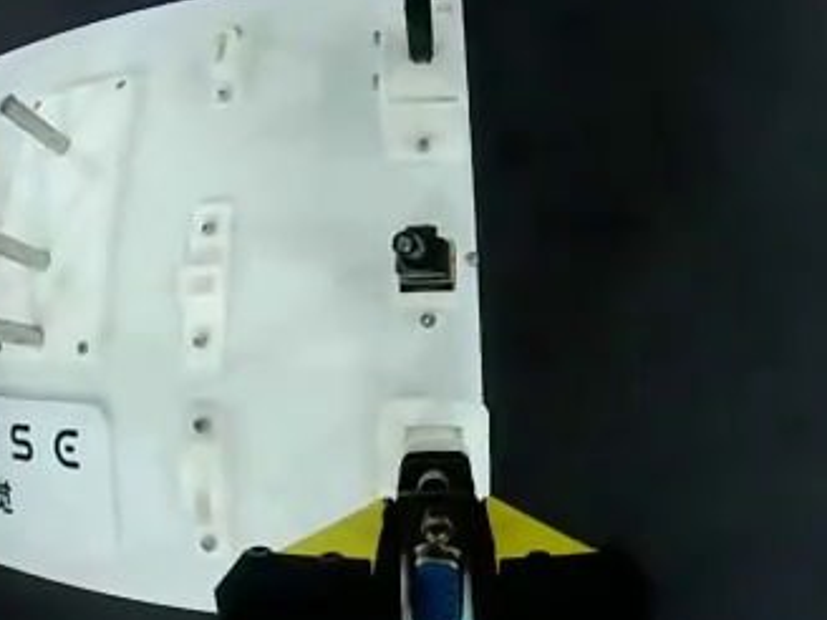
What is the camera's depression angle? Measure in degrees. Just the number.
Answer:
80
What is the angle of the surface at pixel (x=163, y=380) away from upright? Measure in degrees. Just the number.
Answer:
89
